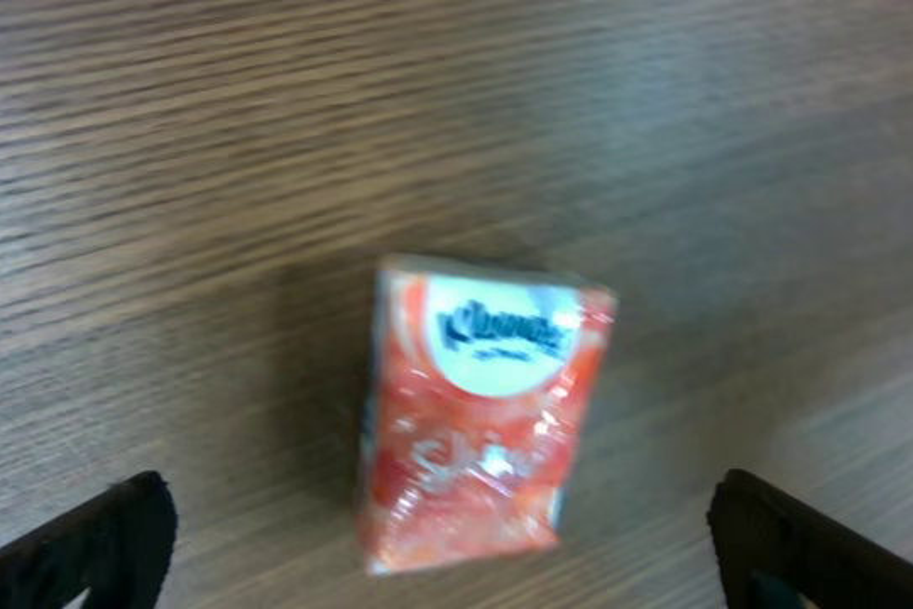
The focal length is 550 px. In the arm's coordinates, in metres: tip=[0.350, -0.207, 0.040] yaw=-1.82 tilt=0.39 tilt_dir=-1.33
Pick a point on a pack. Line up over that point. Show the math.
Pack: at (481, 411)
Where the gripper would land: (398, 427)
Error right in the image: about 0.019 m
Error up in the image: about 0.003 m
Image right, in the arm's axes = (cos(yaw), sin(yaw)) = (cos(-1.82), sin(-1.82)) = (-0.247, -0.969)
Image up, in the arm's axes = (-sin(yaw), cos(yaw)) = (0.969, -0.247)
Move = error right * image right + error up * image up = 0.019 * (-0.247, -0.969) + 0.003 * (0.969, -0.247) = (-0.002, -0.019) m
Target = tip + move = (0.350, -0.207) + (-0.002, -0.019) = (0.348, -0.226) m
Distance to move = sqrt((-0.002)^2 + (-0.019)^2) = 0.019 m
Lined up to begin with (within 0.02 m)? 0.019 < 0.02, so yes
